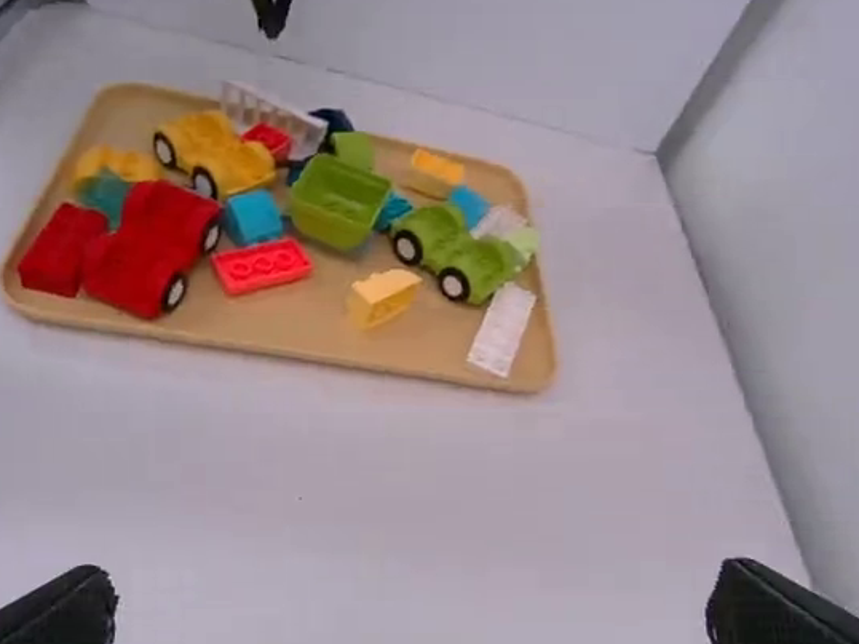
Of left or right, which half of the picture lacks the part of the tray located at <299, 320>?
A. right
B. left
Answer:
A
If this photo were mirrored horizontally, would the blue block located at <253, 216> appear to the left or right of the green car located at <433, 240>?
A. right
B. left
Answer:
A
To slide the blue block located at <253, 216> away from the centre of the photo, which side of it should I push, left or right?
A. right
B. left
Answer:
A
